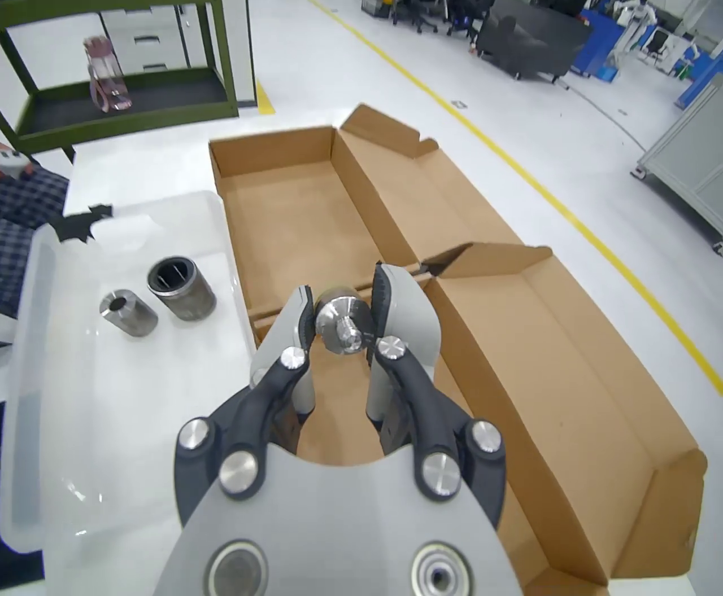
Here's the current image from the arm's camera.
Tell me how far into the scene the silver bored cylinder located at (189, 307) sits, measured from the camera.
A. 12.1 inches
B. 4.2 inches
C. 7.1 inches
A.
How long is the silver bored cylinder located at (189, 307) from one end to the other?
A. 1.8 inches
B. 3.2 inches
B.
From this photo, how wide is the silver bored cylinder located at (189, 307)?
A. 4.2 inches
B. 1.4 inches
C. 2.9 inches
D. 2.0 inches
D.
